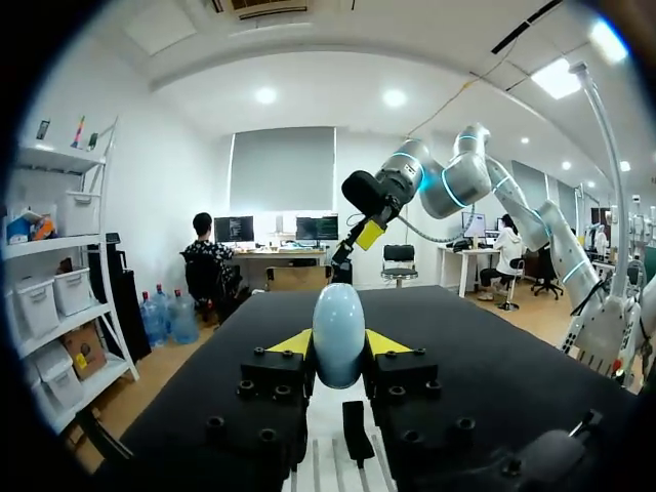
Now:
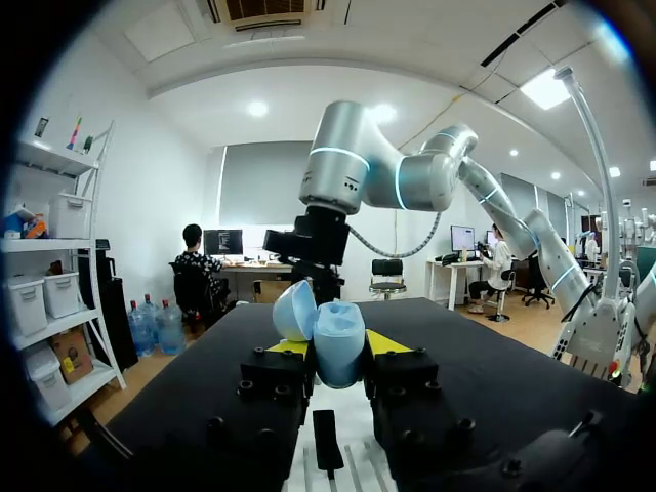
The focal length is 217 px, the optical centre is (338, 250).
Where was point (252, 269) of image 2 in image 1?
[264, 255]
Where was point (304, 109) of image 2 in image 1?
[313, 95]
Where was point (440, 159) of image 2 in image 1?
moved
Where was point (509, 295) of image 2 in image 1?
[519, 284]
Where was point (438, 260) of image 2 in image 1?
[449, 247]
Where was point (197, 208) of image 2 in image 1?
[206, 196]
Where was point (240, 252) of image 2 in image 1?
[251, 239]
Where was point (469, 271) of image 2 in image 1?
[480, 258]
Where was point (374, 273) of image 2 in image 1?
[386, 258]
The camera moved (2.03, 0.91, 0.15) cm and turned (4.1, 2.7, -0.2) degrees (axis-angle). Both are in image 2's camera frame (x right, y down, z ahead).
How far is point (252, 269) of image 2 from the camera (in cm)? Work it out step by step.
Same point in image 1: (264, 255)
Lens distortion: small
Corrected for the turn = (264, 255) rotated by (-4.1, -2.7, 0.2) degrees = (252, 271)
Disparity in y = 271 - 269 = 2 px, too small to triangulate
Depth ≈ 216.3 cm
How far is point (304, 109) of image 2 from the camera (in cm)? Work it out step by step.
Same point in image 1: (313, 95)
Lens distortion: too large to triangulate
Depth ≈ 204.0 cm
